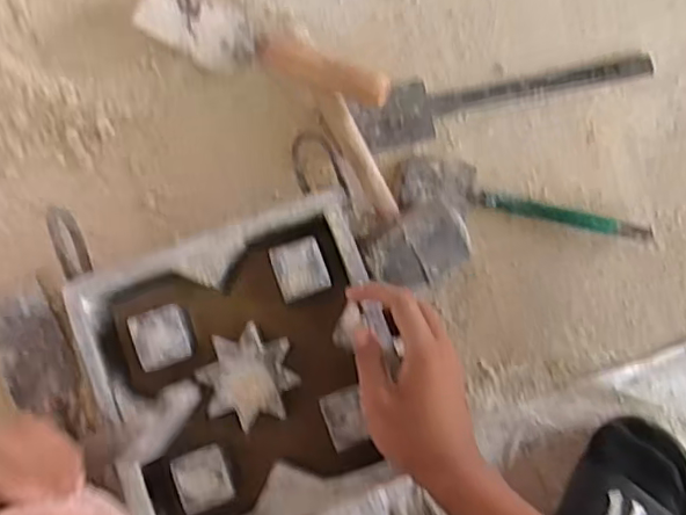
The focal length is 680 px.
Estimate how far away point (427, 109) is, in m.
0.675
